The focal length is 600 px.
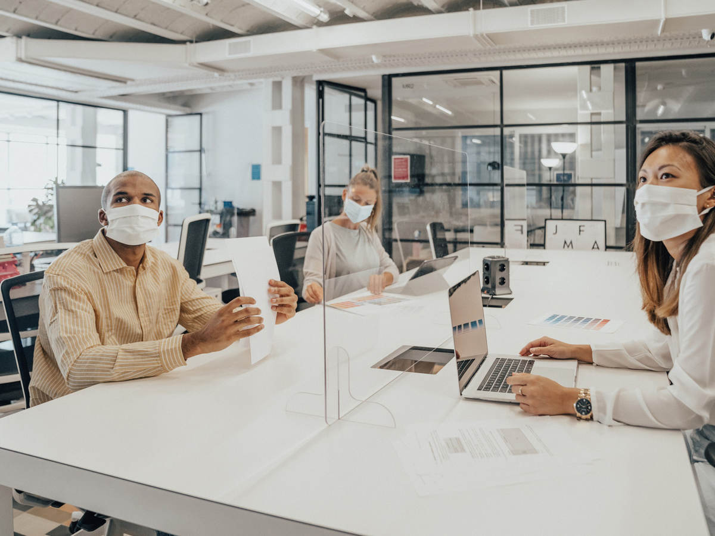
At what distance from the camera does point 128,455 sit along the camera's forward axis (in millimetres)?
1036

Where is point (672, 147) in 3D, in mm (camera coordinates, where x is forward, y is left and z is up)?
(1397, -738, 281)

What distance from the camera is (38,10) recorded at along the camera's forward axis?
5.77 m

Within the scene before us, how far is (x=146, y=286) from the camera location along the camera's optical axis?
166 centimetres

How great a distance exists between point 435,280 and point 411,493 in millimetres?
900

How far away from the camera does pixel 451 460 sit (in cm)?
103

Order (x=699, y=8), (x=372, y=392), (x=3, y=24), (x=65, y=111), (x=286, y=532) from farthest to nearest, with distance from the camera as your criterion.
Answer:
(x=65, y=111) → (x=3, y=24) → (x=699, y=8) → (x=372, y=392) → (x=286, y=532)

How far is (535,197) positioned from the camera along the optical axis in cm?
668

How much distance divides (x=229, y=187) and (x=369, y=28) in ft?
15.6

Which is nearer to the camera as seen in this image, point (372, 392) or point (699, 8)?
point (372, 392)

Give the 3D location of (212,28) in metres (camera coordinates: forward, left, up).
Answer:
(6.58, 1.60, 2.63)

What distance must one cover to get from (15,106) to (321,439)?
30.3ft

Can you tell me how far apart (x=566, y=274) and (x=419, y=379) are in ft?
7.17

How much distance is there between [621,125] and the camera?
626 cm

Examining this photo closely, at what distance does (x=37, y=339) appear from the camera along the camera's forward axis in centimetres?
153

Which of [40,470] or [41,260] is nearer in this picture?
[40,470]

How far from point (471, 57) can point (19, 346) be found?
5.75 metres

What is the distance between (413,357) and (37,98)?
29.4 ft

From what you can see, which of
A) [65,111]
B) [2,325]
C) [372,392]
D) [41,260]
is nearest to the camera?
[372,392]

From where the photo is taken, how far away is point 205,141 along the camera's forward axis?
10.0 meters

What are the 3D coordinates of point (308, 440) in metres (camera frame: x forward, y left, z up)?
(1.11, 0.09, -0.32)

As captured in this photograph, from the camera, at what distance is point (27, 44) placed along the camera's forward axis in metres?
6.54

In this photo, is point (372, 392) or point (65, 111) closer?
point (372, 392)
